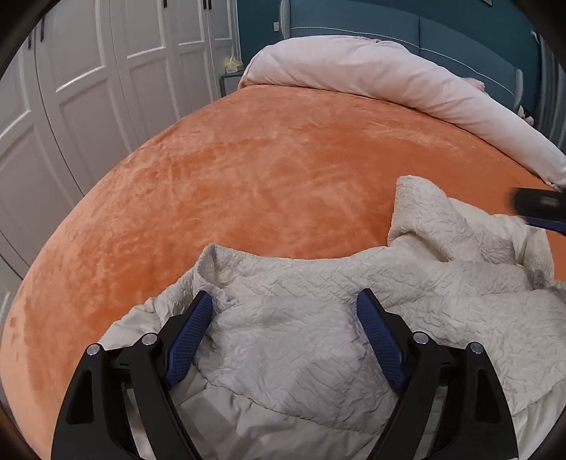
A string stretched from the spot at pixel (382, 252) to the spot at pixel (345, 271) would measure 1.1 inches.
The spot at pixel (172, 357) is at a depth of 2.5 inches.
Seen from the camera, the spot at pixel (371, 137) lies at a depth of 13.2 inches.
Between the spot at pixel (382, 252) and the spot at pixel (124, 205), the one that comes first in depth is the spot at pixel (382, 252).
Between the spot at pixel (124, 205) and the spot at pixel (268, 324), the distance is 9.2 inches.
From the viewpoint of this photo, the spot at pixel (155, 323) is 4.0 inches away.
